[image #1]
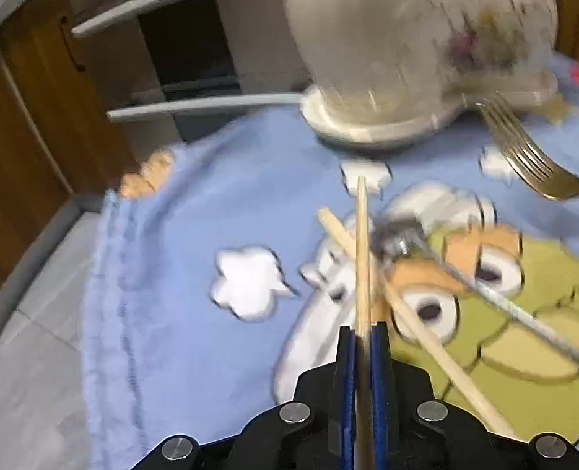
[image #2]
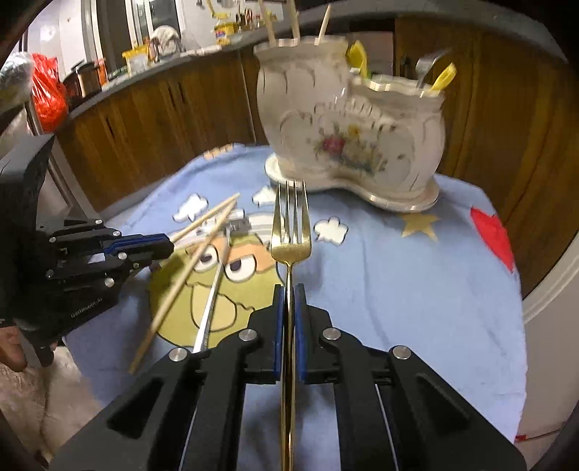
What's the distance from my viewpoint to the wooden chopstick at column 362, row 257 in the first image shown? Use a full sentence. The scene depth at the wooden chopstick at column 362, row 257 in the first image shown is 15.2 cm.
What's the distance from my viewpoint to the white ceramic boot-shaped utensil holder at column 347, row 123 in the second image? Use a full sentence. Relative to the camera, the white ceramic boot-shaped utensil holder at column 347, row 123 in the second image sits at a depth of 15.1 cm.
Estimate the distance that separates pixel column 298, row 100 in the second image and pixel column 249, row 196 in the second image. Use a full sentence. The direct distance between pixel column 298, row 100 in the second image and pixel column 249, row 196 in the second image works out to 11.9 cm.
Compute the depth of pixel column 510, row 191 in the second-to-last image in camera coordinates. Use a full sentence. Seen from the camera, pixel column 510, row 191 in the second-to-last image lies at a depth of 17.5 cm.
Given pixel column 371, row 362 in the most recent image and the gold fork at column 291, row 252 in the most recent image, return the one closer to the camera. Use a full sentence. Of pixel column 371, row 362 in the most recent image and the gold fork at column 291, row 252 in the most recent image, nearest the camera position is pixel column 371, row 362 in the most recent image.
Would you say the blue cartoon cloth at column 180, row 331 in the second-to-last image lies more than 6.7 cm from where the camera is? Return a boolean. True
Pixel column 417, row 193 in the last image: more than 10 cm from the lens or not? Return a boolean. True
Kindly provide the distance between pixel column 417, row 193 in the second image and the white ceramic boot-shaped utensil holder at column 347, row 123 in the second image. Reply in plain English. Straight-line distance, pixel column 417, row 193 in the second image to the white ceramic boot-shaped utensil holder at column 347, row 123 in the second image: 8.5 cm.
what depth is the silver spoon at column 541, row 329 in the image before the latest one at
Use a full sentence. The silver spoon at column 541, row 329 in the image before the latest one appears at a camera distance of 12.0 cm.
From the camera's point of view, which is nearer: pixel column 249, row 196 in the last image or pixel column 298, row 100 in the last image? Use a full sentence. In the comparison between pixel column 249, row 196 in the last image and pixel column 298, row 100 in the last image, the closer to the camera is pixel column 298, row 100 in the last image.
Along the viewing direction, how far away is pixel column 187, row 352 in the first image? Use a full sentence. Measured from the camera, pixel column 187, row 352 in the first image is 15.4 cm away.
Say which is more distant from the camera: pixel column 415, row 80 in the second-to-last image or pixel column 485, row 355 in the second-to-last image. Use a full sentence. Of the pair pixel column 415, row 80 in the second-to-last image and pixel column 485, row 355 in the second-to-last image, the one farther out is pixel column 415, row 80 in the second-to-last image.
